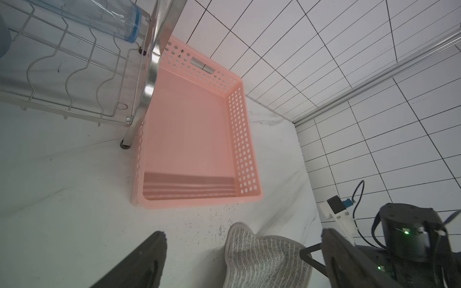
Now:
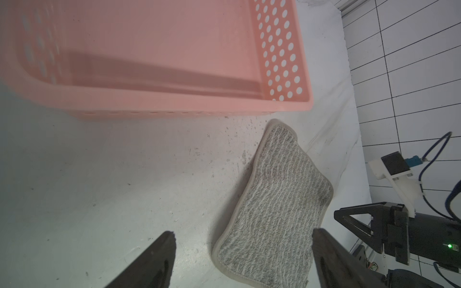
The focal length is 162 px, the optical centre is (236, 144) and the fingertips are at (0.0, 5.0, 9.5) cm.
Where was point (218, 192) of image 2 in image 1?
[200, 256]
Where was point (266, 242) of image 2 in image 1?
out of view
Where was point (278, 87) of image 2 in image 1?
[244, 183]
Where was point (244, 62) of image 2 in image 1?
[225, 166]
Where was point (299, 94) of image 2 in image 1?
[255, 189]
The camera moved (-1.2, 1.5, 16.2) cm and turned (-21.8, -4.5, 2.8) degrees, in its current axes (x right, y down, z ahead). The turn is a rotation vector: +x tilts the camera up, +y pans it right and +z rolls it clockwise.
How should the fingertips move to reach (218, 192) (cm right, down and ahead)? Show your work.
In image 1: (200, 256)
Lens distortion: small, but non-square pixels can throw off triangulation
Depth by eye ≈ 20.9 cm
Right of the camera ≈ -2.3 cm
Down from the camera ≈ 5.8 cm
Offset = (right, down, depth) − fingertips = (-2.3, 5.8, 20.9) − (0.0, 5.0, 9.5) = (-2.3, 0.8, 11.4) cm
Between the fingers? no
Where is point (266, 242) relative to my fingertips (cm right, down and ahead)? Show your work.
In image 1: out of view, so can't triangulate
Depth by eye ≈ 25.1 cm
Right of the camera ≈ 4.7 cm
Down from the camera ≈ 14.3 cm
Offset = (right, down, depth) − fingertips = (4.7, 14.3, 25.1) − (0.0, 5.0, 9.5) = (4.7, 9.3, 15.6) cm
Between the fingers? no
